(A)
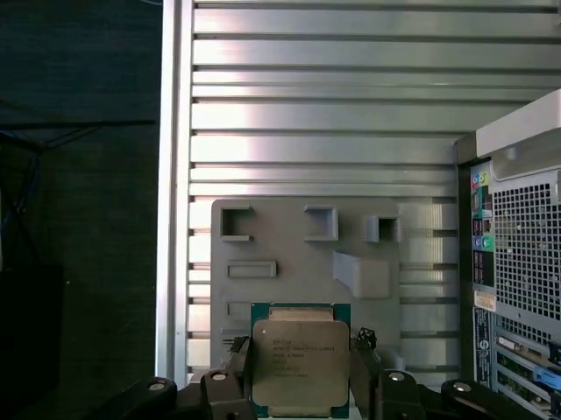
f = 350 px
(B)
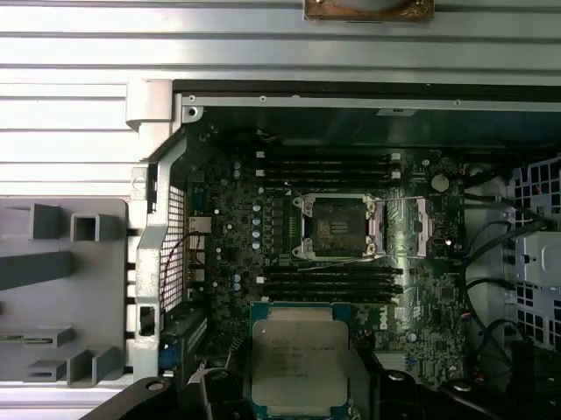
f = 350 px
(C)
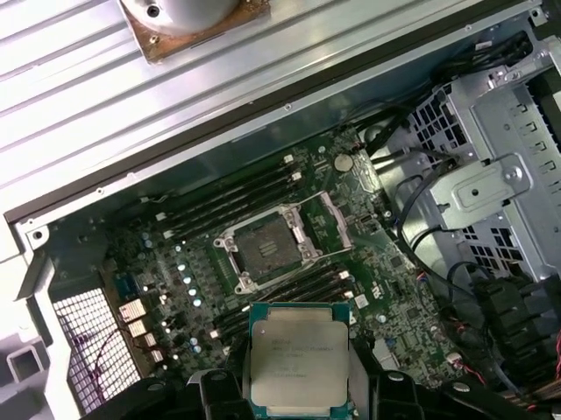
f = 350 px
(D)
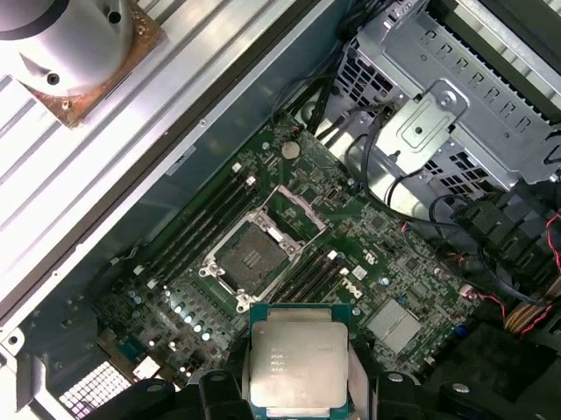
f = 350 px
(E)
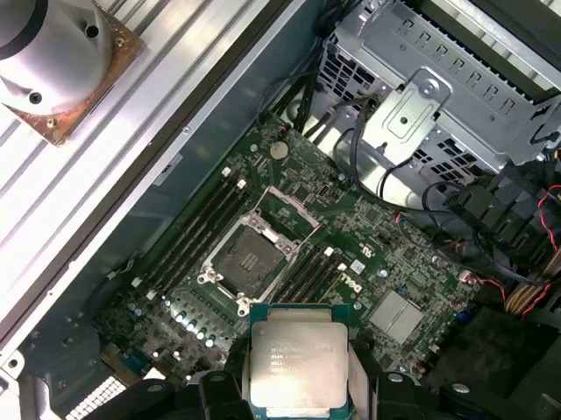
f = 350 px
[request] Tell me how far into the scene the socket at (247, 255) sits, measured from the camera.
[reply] approx. 37 cm
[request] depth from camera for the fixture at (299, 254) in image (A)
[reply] approx. 40 cm
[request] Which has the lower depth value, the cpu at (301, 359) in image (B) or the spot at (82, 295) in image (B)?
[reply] the cpu at (301, 359) in image (B)
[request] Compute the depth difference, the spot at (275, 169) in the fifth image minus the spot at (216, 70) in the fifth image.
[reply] approx. 15 cm
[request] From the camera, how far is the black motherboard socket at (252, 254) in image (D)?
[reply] approx. 37 cm
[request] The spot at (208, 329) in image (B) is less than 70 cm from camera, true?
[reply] yes
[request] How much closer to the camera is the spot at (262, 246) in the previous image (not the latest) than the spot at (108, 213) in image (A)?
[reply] 87 cm
